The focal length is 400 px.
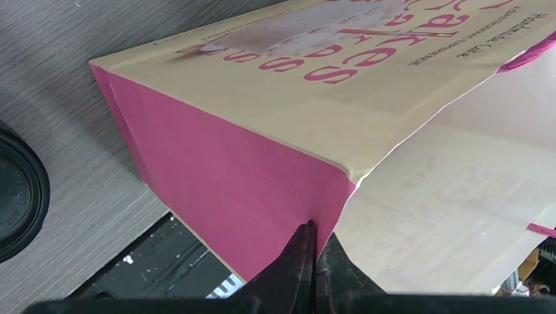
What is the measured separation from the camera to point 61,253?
342 millimetres

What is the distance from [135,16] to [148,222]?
17.7cm

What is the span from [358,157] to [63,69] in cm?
27.8

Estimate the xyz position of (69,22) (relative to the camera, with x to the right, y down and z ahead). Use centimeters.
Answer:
(-14.5, -9.4, 30.0)

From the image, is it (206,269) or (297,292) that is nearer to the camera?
(297,292)

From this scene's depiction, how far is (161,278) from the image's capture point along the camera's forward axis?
396 millimetres

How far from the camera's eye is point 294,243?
0.376ft

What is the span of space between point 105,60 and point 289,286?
0.265 m

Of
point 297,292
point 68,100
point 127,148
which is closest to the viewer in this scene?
point 297,292

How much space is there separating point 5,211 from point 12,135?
0.165 feet

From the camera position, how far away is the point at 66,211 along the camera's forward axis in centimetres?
33.5

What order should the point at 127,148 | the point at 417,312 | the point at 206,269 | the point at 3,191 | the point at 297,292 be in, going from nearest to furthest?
1. the point at 417,312
2. the point at 297,292
3. the point at 3,191
4. the point at 127,148
5. the point at 206,269

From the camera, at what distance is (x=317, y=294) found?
0.256ft

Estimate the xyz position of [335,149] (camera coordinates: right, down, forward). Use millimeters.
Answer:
(16, -2, 105)

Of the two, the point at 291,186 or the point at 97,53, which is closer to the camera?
the point at 291,186

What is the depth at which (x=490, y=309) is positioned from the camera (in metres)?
0.031

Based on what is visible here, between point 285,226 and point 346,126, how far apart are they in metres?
0.045

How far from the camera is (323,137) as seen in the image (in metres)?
0.112

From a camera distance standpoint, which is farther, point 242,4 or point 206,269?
point 206,269

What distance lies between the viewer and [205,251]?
0.415 metres

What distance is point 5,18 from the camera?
28.1cm

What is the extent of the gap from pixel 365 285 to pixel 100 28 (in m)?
0.298

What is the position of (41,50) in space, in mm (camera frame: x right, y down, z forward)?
(-162, -73, 296)
